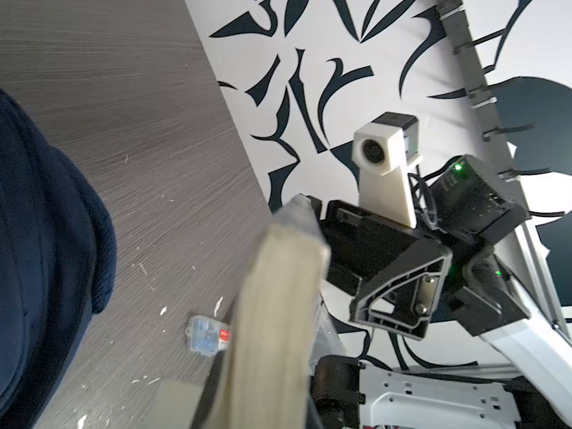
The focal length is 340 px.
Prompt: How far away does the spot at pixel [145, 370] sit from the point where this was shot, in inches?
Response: about 15.4in

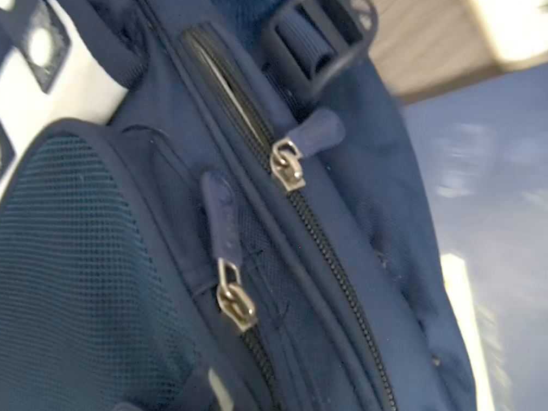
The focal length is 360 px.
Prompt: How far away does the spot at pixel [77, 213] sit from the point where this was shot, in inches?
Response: about 4.4in

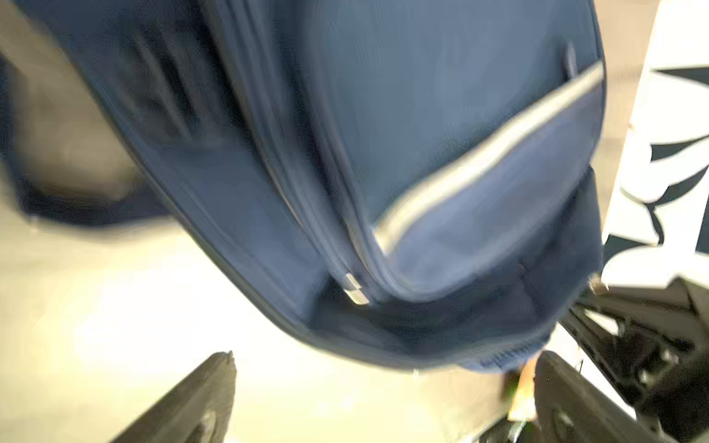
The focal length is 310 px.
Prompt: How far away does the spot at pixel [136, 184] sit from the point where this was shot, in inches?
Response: about 5.7in

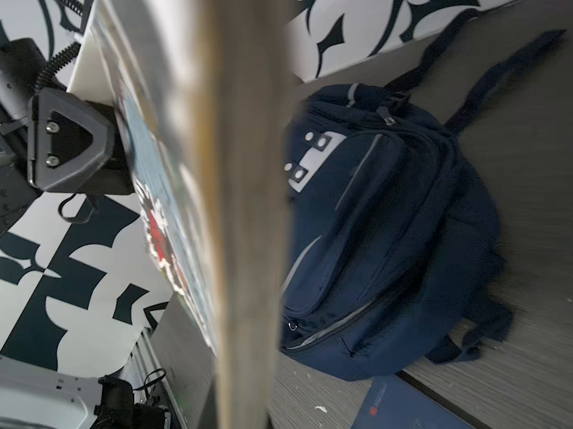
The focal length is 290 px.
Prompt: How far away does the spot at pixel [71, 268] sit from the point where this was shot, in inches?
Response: about 24.8in

